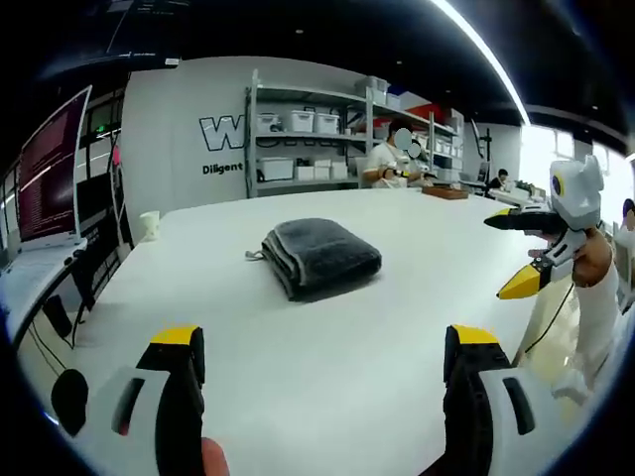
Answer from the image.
The camera's distance to the white cup at column 149, row 223 comes out to 49.0 centimeters.
The direct distance between the white table at column 328, row 397 and the dark grey towel at column 320, row 256 works out to 19.6 centimeters.
Between the person at column 382, row 159 and the white table at column 328, row 397, the object deeper in the scene is the person.
